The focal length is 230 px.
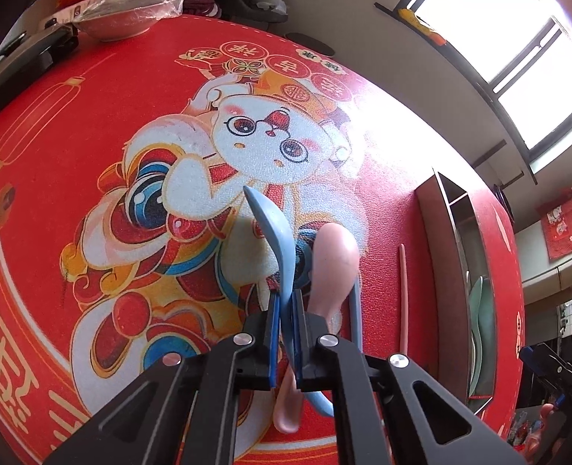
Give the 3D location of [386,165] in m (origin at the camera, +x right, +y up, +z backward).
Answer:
(0.118, 0.079, -0.244)

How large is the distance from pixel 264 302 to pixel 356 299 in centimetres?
6.5

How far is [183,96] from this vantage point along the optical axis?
0.180 m

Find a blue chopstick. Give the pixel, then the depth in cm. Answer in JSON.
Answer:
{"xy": [355, 312], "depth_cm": 14.7}

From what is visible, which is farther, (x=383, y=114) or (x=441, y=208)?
(x=383, y=114)

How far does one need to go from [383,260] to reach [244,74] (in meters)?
0.256

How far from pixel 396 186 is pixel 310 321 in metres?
0.203

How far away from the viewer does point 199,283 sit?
0.411 feet

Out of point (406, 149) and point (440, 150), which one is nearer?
point (406, 149)

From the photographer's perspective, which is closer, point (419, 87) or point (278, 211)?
point (278, 211)

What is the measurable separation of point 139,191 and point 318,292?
0.447 feet

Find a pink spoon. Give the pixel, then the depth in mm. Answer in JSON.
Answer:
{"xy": [334, 264], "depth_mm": 143}

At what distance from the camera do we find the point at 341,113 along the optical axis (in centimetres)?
25.7

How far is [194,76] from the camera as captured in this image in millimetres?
198

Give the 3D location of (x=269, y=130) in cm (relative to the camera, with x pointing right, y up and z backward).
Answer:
(-1.5, 9.4, -19.7)

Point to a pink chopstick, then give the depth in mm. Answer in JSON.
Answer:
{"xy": [404, 297], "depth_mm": 171}

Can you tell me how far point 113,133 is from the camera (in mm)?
139

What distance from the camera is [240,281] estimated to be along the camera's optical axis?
0.135 meters

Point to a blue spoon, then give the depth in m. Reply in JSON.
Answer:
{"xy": [279, 242], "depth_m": 0.115}

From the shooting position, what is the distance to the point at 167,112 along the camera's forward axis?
166 millimetres

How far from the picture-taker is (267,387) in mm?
64
